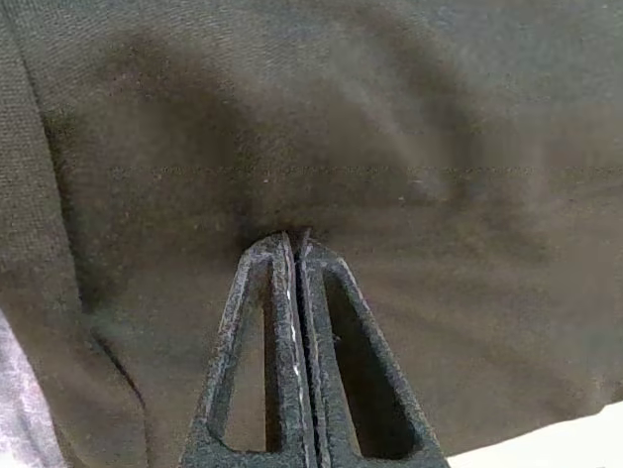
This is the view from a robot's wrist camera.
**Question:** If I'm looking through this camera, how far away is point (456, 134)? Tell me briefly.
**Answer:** Its depth is about 0.130 m.

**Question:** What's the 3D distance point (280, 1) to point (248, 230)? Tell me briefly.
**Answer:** Roughly 0.040 m.

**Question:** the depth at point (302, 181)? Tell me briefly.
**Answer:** I'd estimate 0.120 m.

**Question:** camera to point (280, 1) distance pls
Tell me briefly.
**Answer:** Approximately 0.110 m.

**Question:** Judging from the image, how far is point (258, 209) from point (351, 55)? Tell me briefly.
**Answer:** About 0.032 m.

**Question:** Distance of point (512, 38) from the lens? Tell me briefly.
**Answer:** Estimated at 0.131 m.

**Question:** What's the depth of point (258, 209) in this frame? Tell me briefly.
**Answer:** Roughly 0.120 m from the viewpoint.

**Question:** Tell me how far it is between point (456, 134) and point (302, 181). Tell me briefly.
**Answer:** 0.033 m or so.

